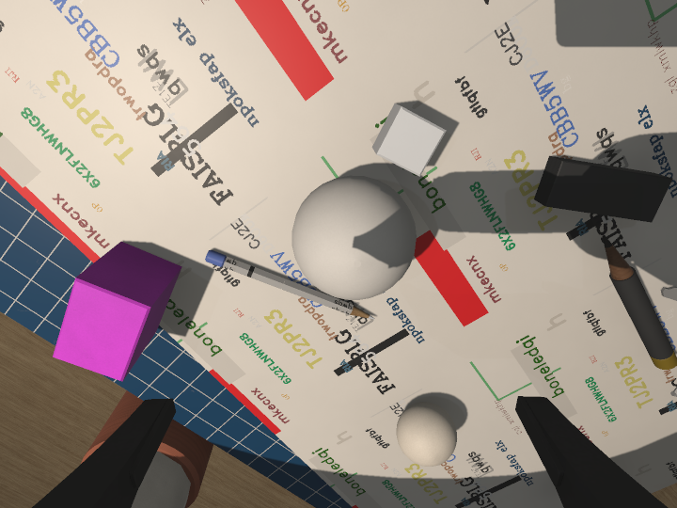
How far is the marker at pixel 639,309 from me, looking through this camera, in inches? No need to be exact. 11 in.
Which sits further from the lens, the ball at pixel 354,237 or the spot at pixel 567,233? The spot at pixel 567,233.
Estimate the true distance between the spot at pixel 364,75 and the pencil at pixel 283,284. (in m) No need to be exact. 0.13 m.
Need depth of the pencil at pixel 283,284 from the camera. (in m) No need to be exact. 0.26 m.
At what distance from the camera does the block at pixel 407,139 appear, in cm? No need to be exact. 21 cm.
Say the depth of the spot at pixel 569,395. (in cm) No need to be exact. 31 cm.
